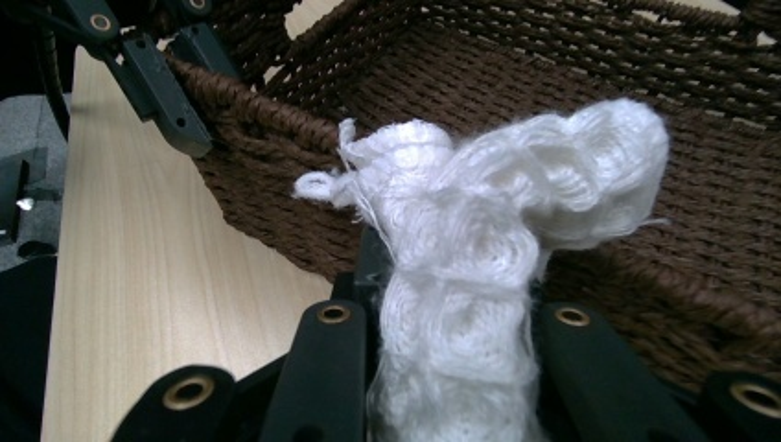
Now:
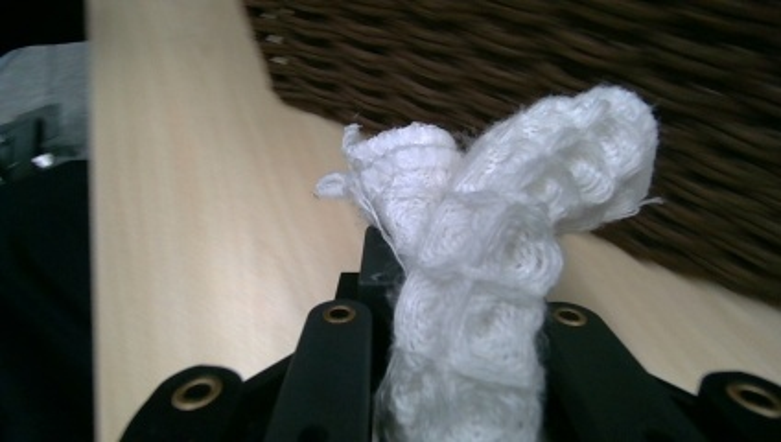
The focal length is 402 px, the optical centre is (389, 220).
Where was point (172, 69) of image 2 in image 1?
[137, 193]
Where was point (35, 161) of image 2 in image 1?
[19, 204]
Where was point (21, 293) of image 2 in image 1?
out of view
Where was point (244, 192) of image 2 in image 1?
[187, 324]
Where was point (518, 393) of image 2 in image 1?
moved
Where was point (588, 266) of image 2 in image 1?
hidden
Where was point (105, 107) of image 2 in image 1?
[74, 231]
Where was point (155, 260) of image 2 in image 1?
[103, 391]
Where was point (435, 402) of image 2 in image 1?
moved
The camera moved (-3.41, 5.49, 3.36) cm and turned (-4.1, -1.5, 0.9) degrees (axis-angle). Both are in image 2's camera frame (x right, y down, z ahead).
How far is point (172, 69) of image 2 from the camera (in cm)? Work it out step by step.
Match in image 1: (137, 193)
Lens distortion: small
Without the rotation = (137, 193) rotated by (4.1, 1.5, -0.9) degrees = (149, 168)
Disparity in y = 168 - 69 = 99 px
Pixels from centre = 168 - 220 = -52 px
Depth = (focal length · move down - pixels from centre · move ahead) / disparity = (402 · 5.49 - (-52) · 3.36) / 99 = (2206.98 - (-174.72)) / 99 = 2381.7 / 99 = 24.1 cm
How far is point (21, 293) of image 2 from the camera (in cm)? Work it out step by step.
Match in image 1: out of view, so can't triangulate
Depth ≈ 23.4 cm
